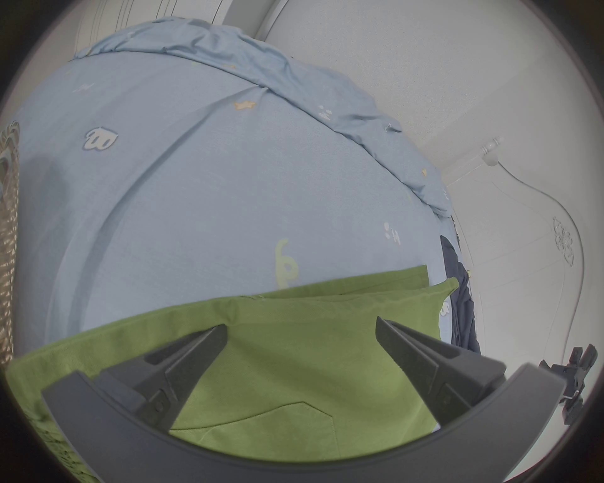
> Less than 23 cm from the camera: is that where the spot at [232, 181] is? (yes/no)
yes
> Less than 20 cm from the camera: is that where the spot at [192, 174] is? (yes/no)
yes
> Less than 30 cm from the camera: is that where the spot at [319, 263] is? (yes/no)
yes
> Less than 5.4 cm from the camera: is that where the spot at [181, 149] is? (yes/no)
no
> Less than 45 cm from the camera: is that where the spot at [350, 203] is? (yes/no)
yes
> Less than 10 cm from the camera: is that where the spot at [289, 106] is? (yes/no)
no
